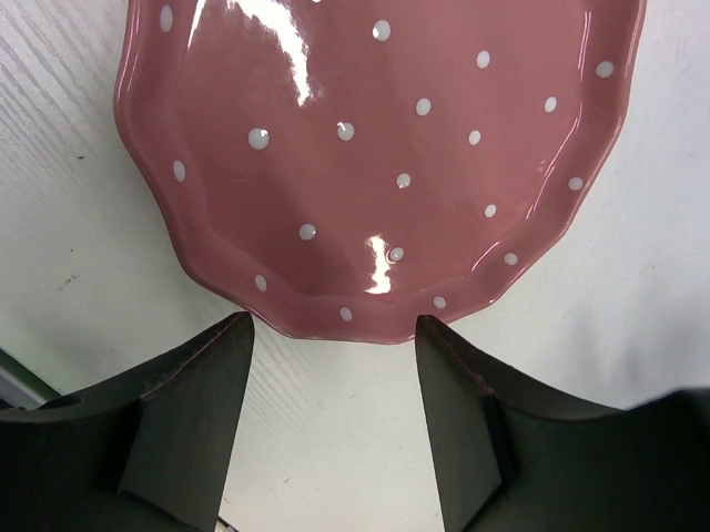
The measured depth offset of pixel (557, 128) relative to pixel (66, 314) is 0.030 m.
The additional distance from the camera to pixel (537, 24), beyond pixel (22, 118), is 0.035 m.
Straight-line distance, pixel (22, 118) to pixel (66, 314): 0.069 m.
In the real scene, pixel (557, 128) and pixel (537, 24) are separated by 0.045 m, point to point.
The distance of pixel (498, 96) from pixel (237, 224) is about 0.113 m.
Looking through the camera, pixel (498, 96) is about 0.171 m away.
